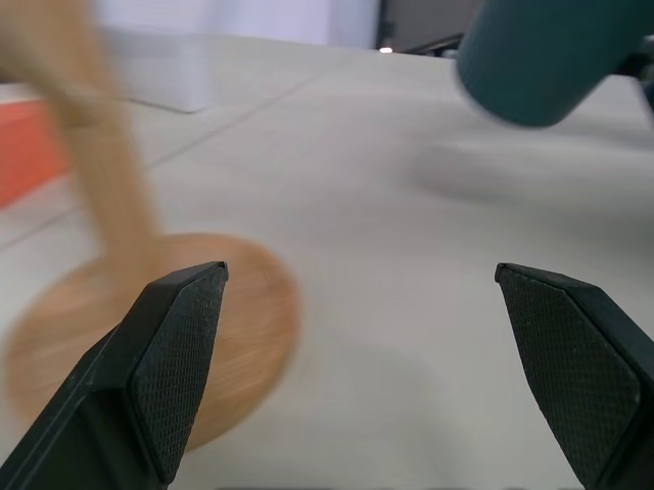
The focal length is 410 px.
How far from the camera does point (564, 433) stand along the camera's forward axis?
0.072m

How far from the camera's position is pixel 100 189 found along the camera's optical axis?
0.133 m

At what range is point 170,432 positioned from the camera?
67mm

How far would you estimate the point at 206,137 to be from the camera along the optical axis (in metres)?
0.378

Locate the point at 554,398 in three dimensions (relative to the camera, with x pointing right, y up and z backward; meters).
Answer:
(0.043, -0.029, -0.076)

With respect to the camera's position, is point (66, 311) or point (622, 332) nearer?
point (622, 332)

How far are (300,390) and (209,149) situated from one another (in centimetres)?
25.7

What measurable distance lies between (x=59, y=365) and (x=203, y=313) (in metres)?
0.122

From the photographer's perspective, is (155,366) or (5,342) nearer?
(155,366)

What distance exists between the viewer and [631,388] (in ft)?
0.194

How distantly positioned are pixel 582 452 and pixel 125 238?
0.146 m

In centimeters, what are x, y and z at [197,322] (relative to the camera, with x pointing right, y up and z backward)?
(-2.6, -1.5, -8.1)

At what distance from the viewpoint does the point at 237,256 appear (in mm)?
219

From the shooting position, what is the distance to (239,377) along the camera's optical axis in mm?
161

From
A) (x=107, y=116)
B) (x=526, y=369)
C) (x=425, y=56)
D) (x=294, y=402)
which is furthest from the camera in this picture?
(x=425, y=56)

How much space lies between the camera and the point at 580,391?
6.8 cm

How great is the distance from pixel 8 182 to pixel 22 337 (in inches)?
6.22
